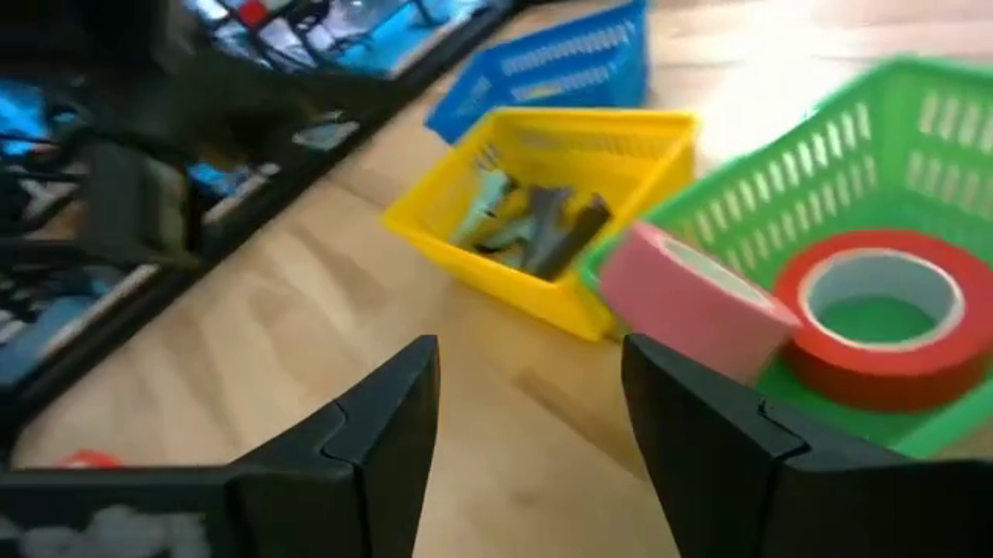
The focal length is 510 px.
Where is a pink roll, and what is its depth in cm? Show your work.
Pixel: (685, 301)
Opposite edges: (609, 259), (775, 351)
Span in the image = √((775 - 609)² + (351 - 259)²) = 190 px
Actual span ≈ 5.9 cm
Depth = focal length × actual span / span in the image = 510 × 5.9 / 190 = 15.8 cm
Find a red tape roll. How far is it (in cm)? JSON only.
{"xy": [911, 374], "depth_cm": 14.4}
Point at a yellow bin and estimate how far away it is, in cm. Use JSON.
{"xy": [615, 154], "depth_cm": 27.6}
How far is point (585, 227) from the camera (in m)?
0.258
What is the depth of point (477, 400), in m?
0.249
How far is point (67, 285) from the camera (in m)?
1.461
